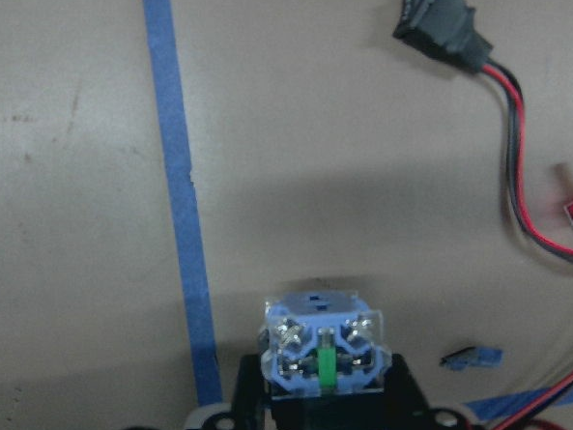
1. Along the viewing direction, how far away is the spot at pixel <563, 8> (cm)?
The spot at pixel <563, 8> sits about 18.5 cm away.
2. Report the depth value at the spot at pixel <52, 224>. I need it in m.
Its depth is about 0.170 m.
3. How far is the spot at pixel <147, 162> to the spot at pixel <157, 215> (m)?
Close to 0.020 m.
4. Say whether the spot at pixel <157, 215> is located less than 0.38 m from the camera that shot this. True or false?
true
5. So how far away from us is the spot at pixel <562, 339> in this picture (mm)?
Close to 200 mm.
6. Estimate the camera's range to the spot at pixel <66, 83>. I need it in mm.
Roughly 166 mm from the viewpoint.
